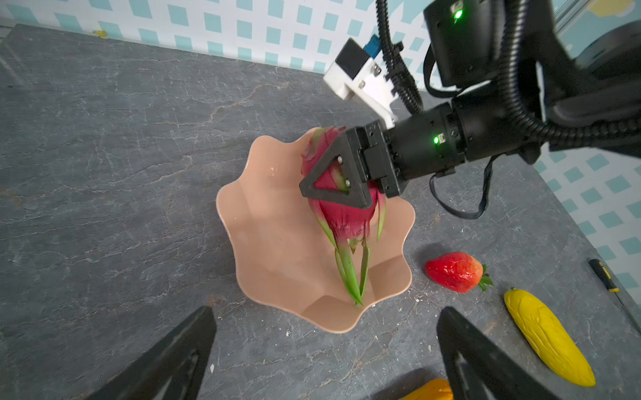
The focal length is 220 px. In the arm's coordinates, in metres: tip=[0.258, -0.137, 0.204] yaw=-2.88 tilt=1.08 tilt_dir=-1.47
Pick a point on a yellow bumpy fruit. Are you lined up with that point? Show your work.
Yellow bumpy fruit: at (548, 335)
Spot straight below the gripper: (271, 343)
Offset right in the picture ≈ 0.382 m
Offset up in the picture ≈ 0.007 m
Picture right, in the arm's axes = (cos(yaw), sin(yaw)) = (cos(-2.88), sin(-2.88)) = (-0.966, -0.259)
Picture up, in the arm's axes = (-sin(yaw), cos(yaw)) = (0.259, -0.966)
Move = offset right × picture right + offset up × picture up = 0.382 × (-0.966, -0.259) + 0.007 × (0.259, -0.966) = (-0.367, -0.106) m
Target = tip + move = (0.258, -0.137) + (-0.367, -0.106) = (-0.109, -0.243) m
Length of the move = √((-0.367)² + (-0.106)²) = 0.382 m
Lined up (within 0.02 m)? 0.382 ≥ 0.02, so no
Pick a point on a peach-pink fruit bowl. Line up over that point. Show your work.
Peach-pink fruit bowl: at (277, 225)
Spot straight below the gripper: (271, 343)
Offset right in the picture ≈ -0.008 m (as if seen from straight overhead; perspective puts the point's pixel right of the landing spot)
Offset up in the picture ≈ 0.128 m
Picture right, in the arm's axes = (cos(yaw), sin(yaw)) = (cos(-2.88), sin(-2.88)) = (-0.966, -0.259)
Picture up, in the arm's axes = (-sin(yaw), cos(yaw)) = (0.259, -0.966)
Move = offset right × picture right + offset up × picture up = -0.008 × (-0.966, -0.259) + 0.128 × (0.259, -0.966) = (0.041, -0.122) m
Target = tip + move = (0.258, -0.137) + (0.041, -0.122) = (0.299, -0.259) m
Length of the move = √(0.041² + (-0.122)²) = 0.129 m
Lined up to begin with (within 0.02 m)? 0.129 ≥ 0.02, so no
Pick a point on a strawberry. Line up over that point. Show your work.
Strawberry: at (454, 272)
Spot straight below the gripper: (271, 343)
Offset right in the picture ≈ 0.239 m
Offset up in the picture ≈ 0.078 m
Picture right, in the arm's axes = (cos(yaw), sin(yaw)) = (cos(-2.88), sin(-2.88)) = (-0.966, -0.259)
Picture up, in the arm's axes = (-sin(yaw), cos(yaw)) = (0.259, -0.966)
Move = offset right × picture right + offset up × picture up = 0.239 × (-0.966, -0.259) + 0.078 × (0.259, -0.966) = (-0.211, -0.137) m
Target = tip + move = (0.258, -0.137) + (-0.211, -0.137) = (0.047, -0.274) m
Length of the move = √((-0.211)² + (-0.137)²) = 0.252 m
Lined up to begin with (within 0.02 m)? 0.252 ≥ 0.02, so no
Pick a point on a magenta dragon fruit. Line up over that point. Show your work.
Magenta dragon fruit: at (346, 214)
Spot straight below the gripper: (271, 343)
Offset right in the picture ≈ 0.059 m
Offset up in the picture ≈ 0.112 m
Picture right, in the arm's axes = (cos(yaw), sin(yaw)) = (cos(-2.88), sin(-2.88)) = (-0.966, -0.259)
Picture up, in the arm's axes = (-sin(yaw), cos(yaw)) = (0.259, -0.966)
Move = offset right × picture right + offset up × picture up = 0.059 × (-0.966, -0.259) + 0.112 × (0.259, -0.966) = (-0.028, -0.123) m
Target = tip + move = (0.258, -0.137) + (-0.028, -0.123) = (0.230, -0.260) m
Length of the move = √((-0.028)² + (-0.123)²) = 0.126 m
Lined up to begin with (within 0.02 m)? 0.126 ≥ 0.02, so no
